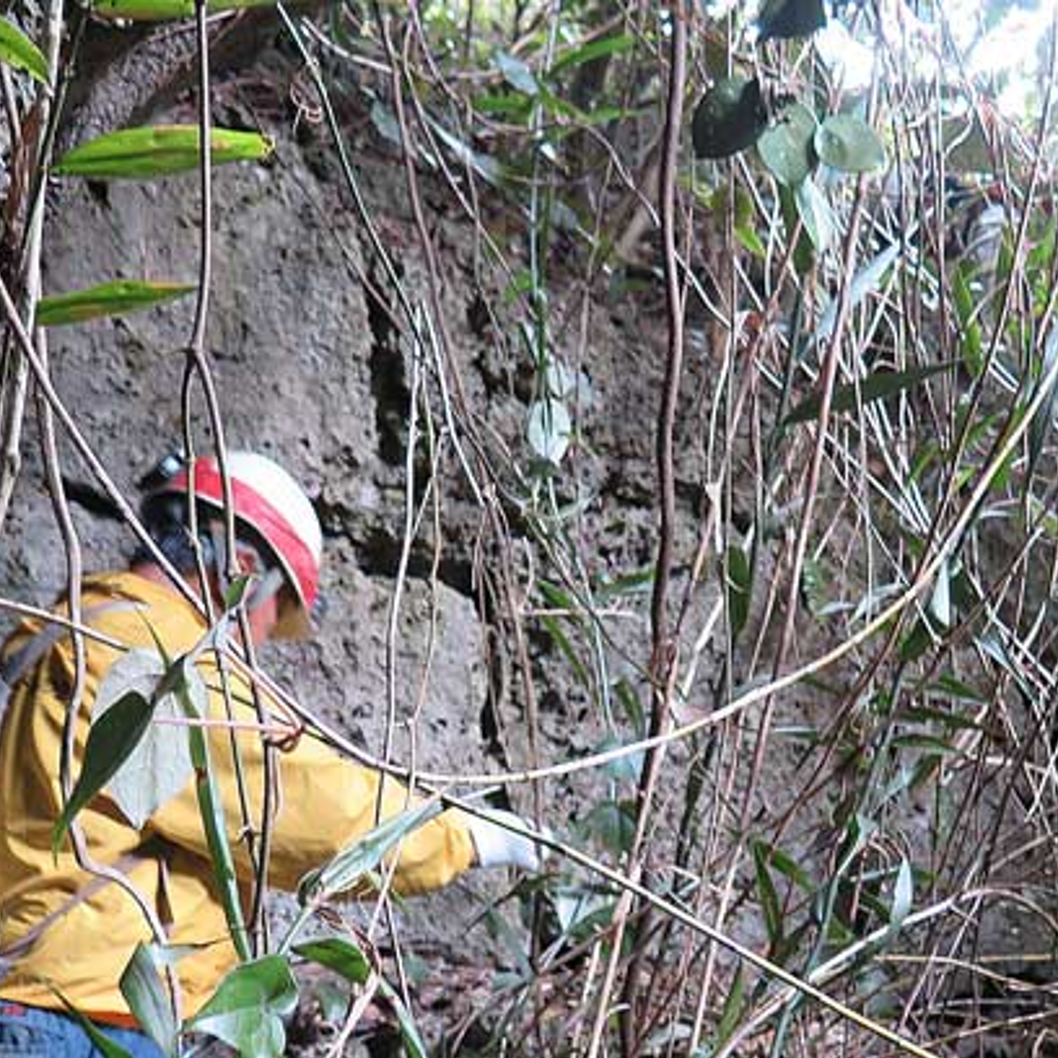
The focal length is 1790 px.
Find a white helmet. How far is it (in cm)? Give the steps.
Pixel: (265, 519)
Endpoints: (213, 457), (317, 597)
Apparent size = √((317 − 213)² + (597 − 457)²) = 174 px
Real size ≈ 25.4 cm
Distance = focal length × real size ÷ apparent size = 1790 × 25.4 ÷ 174 = 261.3 cm
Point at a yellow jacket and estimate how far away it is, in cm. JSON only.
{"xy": [167, 833], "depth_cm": 225.9}
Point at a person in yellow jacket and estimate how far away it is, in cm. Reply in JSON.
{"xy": [159, 857], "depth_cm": 235.2}
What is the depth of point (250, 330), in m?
3.377
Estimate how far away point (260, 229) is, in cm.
343.1
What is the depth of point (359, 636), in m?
3.360
